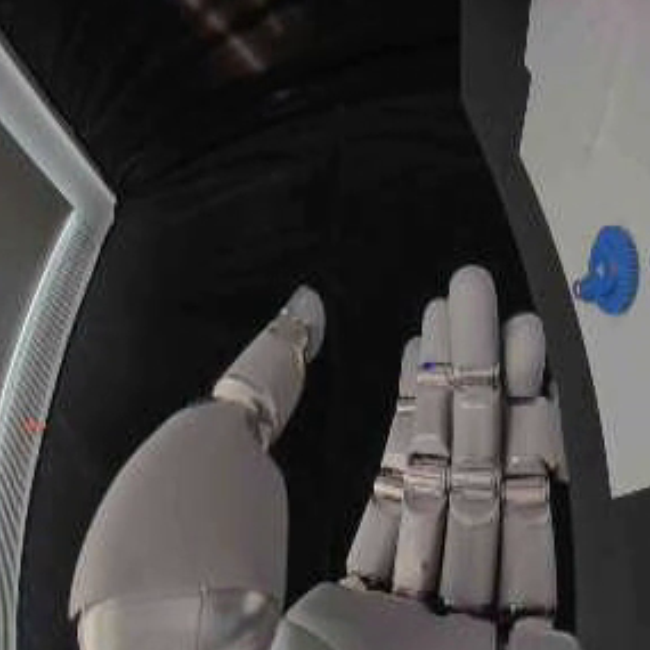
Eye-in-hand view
[INFO] closer to camera (the spot at <181, 272> vs the spot at <434, 179>): the spot at <434, 179>
[INFO] Distance (the spot at <541, 169>, the spot at <548, 245>): 8.0 cm
[INFO] farther from viewpoint the spot at <233, 195> vs the spot at <541, 169>: the spot at <233, 195>
[INFO] the spot at <174, 103> rearward offset from the spot at <566, 283>: 102.3 cm
[INFO] the spot at <233, 195> distance from the spot at <434, 179>: 75.1 cm
[INFO] estimated 3D distance, the spot at <181, 272> to the spot at <174, 103>: 77.4 cm
[INFO] the spot at <548, 245> z-depth: 35.4 cm
